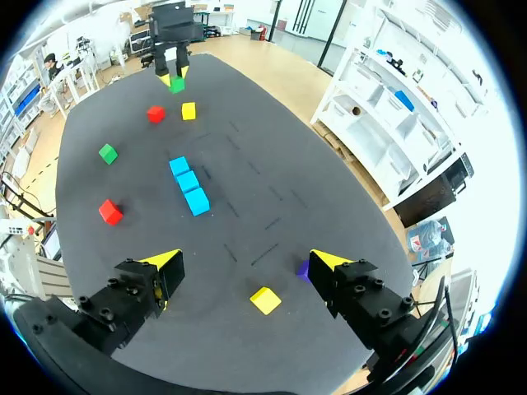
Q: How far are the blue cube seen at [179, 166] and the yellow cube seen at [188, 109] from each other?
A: 16.6 cm
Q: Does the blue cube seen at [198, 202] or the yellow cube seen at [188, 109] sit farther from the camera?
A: the yellow cube
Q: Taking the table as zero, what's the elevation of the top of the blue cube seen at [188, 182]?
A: 2.8 cm
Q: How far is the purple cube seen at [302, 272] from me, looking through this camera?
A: 24.5 cm
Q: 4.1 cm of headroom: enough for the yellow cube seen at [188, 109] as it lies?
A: yes
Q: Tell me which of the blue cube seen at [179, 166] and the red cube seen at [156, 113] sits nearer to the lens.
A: the blue cube
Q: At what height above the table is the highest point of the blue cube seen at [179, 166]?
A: 2.9 cm
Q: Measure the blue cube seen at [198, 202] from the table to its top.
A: 2.9 cm
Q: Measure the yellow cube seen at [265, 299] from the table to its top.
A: 3.2 cm
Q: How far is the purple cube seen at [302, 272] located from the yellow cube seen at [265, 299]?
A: 7.6 cm
